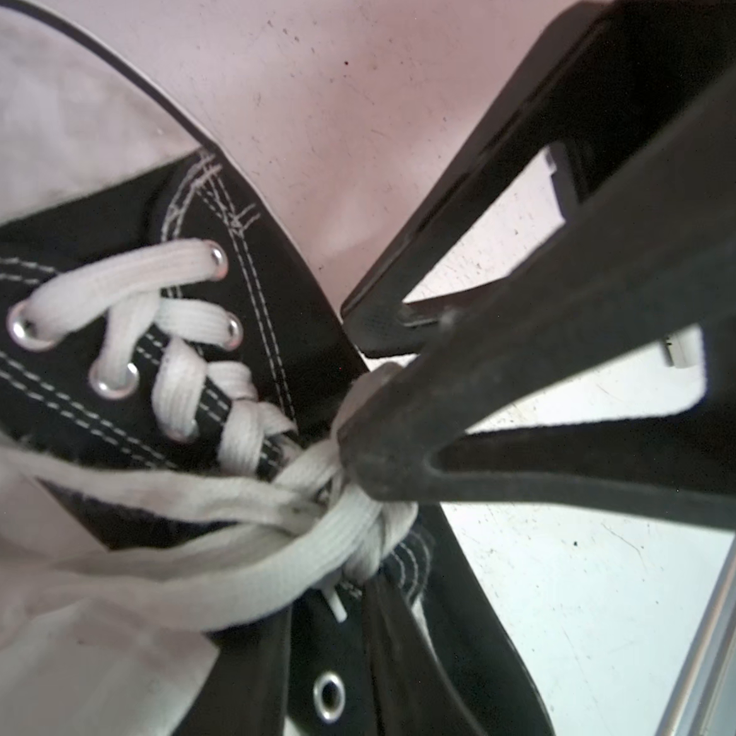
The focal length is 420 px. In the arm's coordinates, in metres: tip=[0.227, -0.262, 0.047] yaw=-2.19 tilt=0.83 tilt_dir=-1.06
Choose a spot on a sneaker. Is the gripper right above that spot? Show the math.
Sneaker: pixel (104, 303)
Where the gripper would land: (311, 584)
Gap right in the image: about -0.051 m
Gap up in the image: about 0.054 m
Image right, in the arm's axes = (cos(yaw), sin(yaw)) = (cos(-2.19), sin(-2.19)) = (-0.580, -0.814)
Image up, in the arm's axes = (-sin(yaw), cos(yaw)) = (0.814, -0.580)
Move = gap right * image right + gap up * image up = -0.051 * (-0.580, -0.814) + 0.054 * (0.814, -0.580) = (0.074, 0.010) m
Target = tip + move = (0.227, -0.262) + (0.074, 0.010) = (0.301, -0.252) m
Length of the move = sqrt(0.074^2 + 0.010^2) = 0.075 m
Lined up (within 0.02 m)? 0.075 >= 0.02, so no
